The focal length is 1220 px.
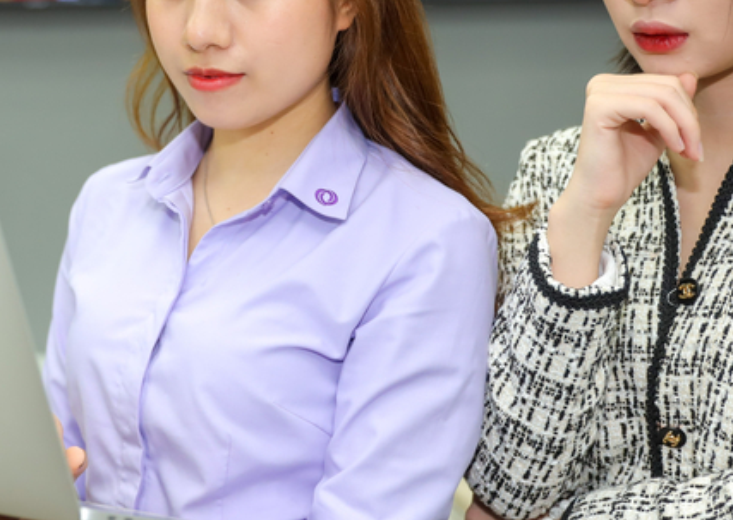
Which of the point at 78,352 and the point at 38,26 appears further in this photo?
the point at 38,26

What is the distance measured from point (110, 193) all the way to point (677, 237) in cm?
60

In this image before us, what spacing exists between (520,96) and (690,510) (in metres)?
1.99

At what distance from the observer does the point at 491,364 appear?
113 cm

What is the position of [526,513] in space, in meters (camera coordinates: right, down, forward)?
(0.15, 0.24, 1.15)

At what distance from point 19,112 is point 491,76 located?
1112mm

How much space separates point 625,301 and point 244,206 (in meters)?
0.39

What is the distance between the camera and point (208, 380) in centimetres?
110

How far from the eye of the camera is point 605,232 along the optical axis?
1083 millimetres

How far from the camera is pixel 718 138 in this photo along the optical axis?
3.80 feet

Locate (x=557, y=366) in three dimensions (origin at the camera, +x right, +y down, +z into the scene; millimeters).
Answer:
(166, 93, 1077)

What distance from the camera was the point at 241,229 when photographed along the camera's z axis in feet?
3.94

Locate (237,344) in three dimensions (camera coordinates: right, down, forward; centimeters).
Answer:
(-12, 8, 110)

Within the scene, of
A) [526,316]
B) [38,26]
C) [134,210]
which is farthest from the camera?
[38,26]

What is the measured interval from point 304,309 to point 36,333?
78.6 inches

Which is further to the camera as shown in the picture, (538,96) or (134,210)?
(538,96)

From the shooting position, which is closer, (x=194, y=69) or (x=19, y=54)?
(x=194, y=69)

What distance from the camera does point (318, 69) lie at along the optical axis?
3.89 ft

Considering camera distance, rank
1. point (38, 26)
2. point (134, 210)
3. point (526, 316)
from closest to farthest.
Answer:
point (526, 316) < point (134, 210) < point (38, 26)

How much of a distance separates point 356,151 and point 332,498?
0.35 m

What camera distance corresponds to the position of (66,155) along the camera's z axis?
2836 millimetres

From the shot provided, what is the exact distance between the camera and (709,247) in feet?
3.65

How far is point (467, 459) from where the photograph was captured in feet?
3.65
